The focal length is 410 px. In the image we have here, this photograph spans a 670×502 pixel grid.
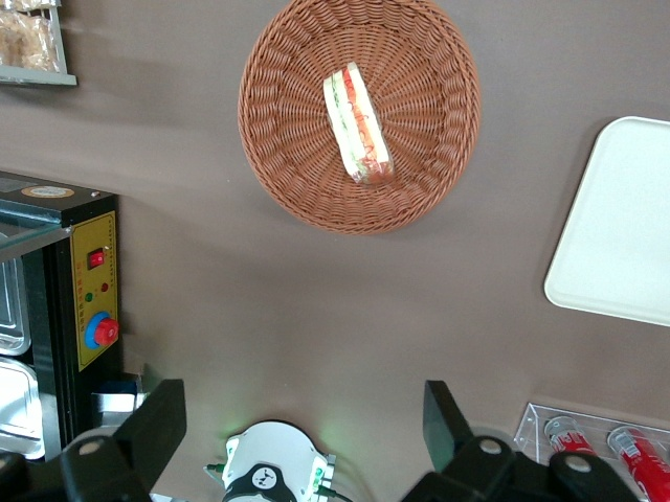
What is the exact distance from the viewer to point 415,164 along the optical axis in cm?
54.3

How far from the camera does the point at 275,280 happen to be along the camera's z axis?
0.635 metres

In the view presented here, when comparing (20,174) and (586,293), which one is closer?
(586,293)

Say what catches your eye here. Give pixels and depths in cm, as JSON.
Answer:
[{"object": "sandwich", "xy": [356, 123], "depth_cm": 45.2}, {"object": "basket", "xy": [440, 158], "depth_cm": 52.2}]

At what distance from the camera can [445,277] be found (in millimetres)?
600

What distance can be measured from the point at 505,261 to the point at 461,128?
0.683 feet

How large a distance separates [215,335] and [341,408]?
251 millimetres

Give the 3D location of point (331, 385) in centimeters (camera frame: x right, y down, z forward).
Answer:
(-1.1, 21.9, 68.9)

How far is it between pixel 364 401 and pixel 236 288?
28.9cm

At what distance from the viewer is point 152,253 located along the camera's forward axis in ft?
2.113

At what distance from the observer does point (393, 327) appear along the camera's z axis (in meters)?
0.638

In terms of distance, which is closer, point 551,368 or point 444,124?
point 444,124

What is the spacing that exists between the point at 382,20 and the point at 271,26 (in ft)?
0.436

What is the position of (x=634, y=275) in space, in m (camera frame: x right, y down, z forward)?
(0.417, 0.027, 0.566)

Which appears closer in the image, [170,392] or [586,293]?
[170,392]

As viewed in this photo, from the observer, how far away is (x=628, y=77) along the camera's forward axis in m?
0.488

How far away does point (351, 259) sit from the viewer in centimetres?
60.9

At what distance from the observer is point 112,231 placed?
2.017ft
